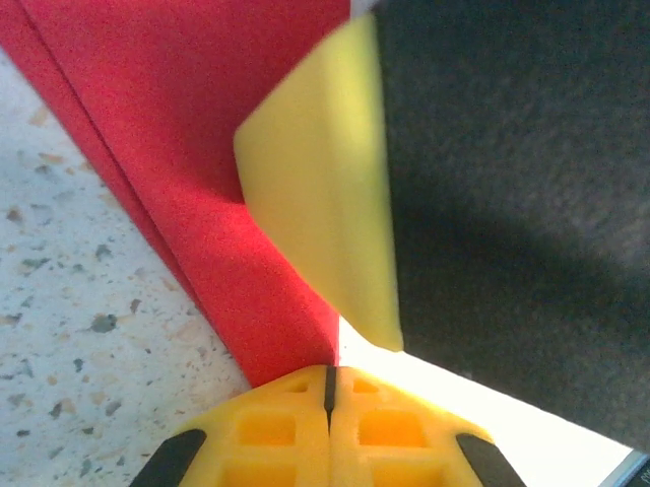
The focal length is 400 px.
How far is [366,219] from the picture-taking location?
4.0cm

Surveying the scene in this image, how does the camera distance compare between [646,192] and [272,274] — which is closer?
[646,192]

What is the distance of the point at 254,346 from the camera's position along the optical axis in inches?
3.13

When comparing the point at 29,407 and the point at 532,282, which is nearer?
the point at 532,282

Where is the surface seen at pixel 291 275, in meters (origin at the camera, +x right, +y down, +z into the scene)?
(-0.007, 0.007, 0.080)

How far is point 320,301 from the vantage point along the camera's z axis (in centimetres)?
8.5

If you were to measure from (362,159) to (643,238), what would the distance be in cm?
2.4

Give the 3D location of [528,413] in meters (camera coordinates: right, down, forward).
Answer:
(0.082, 0.068, 0.157)

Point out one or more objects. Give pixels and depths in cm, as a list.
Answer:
- red paper (183, 122): 6.3 cm

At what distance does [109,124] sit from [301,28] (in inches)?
1.45

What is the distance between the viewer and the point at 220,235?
7.1cm

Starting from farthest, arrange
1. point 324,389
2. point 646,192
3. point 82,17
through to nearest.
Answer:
point 324,389 > point 82,17 > point 646,192

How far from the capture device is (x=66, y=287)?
6.1cm

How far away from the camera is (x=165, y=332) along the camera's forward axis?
71mm

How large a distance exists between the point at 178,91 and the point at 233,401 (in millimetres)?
54

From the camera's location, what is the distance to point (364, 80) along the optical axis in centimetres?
3.4

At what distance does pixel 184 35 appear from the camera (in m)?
0.061
